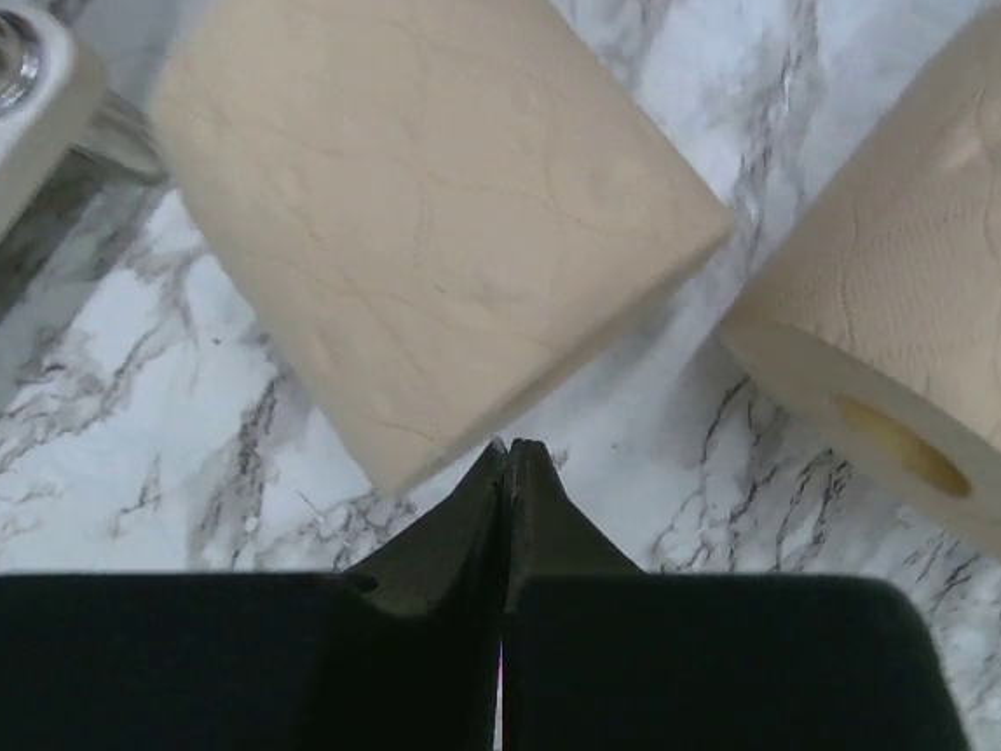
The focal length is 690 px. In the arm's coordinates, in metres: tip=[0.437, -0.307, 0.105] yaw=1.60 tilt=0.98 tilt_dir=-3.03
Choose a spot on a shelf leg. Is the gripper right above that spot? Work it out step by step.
Shelf leg: at (16, 67)
Spot straight below the gripper: (552, 450)
Error right in the image ≈ -0.141 m
Error up in the image ≈ 0.106 m
Image right, in the arm's axes = (cos(yaw), sin(yaw)) = (cos(1.60), sin(1.60)) = (-0.029, 1.000)
Image up, in the arm's axes = (-sin(yaw), cos(yaw)) = (-1.000, -0.029)
Move = error right * image right + error up * image up = -0.141 * (-0.029, 1.000) + 0.106 * (-1.000, -0.029) = (-0.102, -0.144) m
Target = tip + move = (0.437, -0.307) + (-0.102, -0.144) = (0.335, -0.451) m
Length of the move = sqrt((-0.102)^2 + (-0.144)^2) = 0.176 m
Lined up (within 0.02 m)? 0.176 >= 0.02, so no
